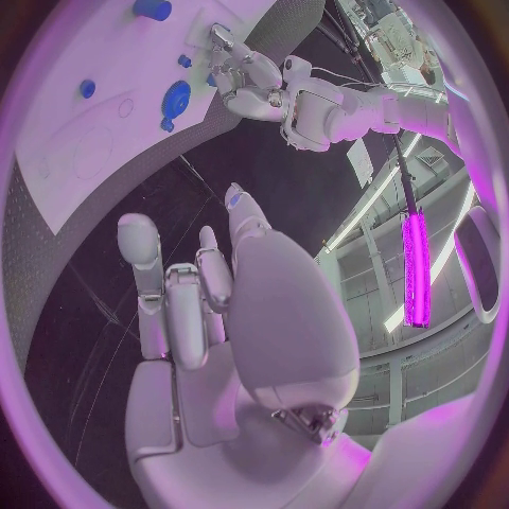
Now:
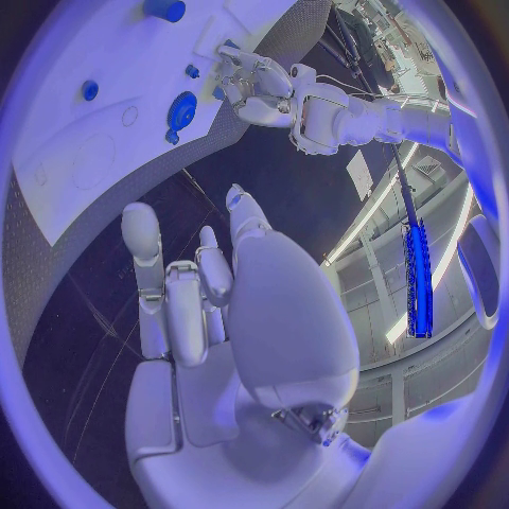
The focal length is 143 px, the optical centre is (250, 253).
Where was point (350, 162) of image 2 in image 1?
[350, 149]
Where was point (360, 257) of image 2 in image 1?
[360, 245]
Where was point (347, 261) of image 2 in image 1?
[347, 249]
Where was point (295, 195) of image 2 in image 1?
[294, 181]
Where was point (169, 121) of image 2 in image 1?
[163, 110]
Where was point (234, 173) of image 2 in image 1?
[232, 159]
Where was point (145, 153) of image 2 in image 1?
[142, 142]
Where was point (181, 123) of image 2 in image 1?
[176, 111]
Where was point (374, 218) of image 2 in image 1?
[375, 207]
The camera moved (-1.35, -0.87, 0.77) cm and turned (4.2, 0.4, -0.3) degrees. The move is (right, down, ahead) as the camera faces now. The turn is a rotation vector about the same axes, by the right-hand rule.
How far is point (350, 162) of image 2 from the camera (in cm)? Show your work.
Same point in image 1: (350, 149)
Lens distortion: too large to triangulate
Depth by eye ≈ 90.4 cm
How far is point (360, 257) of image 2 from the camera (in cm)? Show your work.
Same point in image 1: (360, 245)
Lens distortion: too large to triangulate
Depth by eye ≈ 250.1 cm
